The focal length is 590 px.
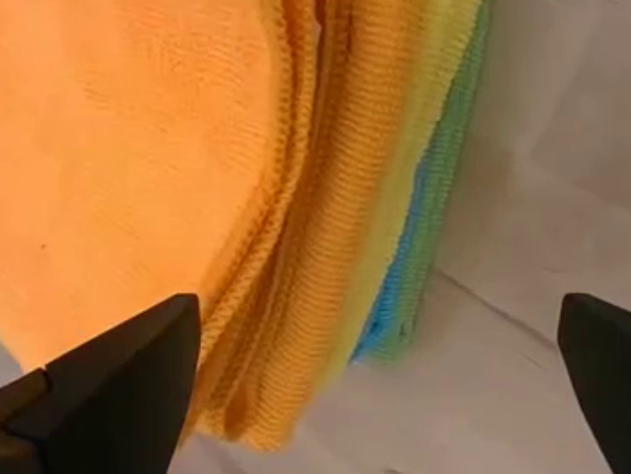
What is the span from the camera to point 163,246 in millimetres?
161

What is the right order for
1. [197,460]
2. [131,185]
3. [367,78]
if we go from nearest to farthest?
1. [367,78]
2. [131,185]
3. [197,460]

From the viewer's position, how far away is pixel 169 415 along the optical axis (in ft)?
0.307

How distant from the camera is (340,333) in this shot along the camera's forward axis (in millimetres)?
162

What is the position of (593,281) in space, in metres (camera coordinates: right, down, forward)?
(0.083, 0.013, 0.172)

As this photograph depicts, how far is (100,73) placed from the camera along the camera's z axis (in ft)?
0.539

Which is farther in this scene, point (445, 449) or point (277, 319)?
point (445, 449)

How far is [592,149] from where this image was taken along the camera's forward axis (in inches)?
6.57

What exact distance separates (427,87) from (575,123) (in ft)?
0.193

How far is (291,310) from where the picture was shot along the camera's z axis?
0.155 m

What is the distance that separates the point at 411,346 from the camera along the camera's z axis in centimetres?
21.1

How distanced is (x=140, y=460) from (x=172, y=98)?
0.095 m

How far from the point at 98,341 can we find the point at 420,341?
14.4cm

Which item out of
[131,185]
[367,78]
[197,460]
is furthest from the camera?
[197,460]

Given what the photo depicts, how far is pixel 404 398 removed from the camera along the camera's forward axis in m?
0.217

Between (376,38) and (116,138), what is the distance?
83mm

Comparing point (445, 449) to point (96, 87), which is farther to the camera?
point (445, 449)

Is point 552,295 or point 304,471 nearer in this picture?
point 552,295

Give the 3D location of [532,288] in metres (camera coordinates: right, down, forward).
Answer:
(0.069, 0.016, 0.183)

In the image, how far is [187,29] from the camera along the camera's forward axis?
0.139 meters

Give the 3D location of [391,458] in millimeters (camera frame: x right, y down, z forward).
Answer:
(29, 84, 224)

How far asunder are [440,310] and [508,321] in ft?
0.079
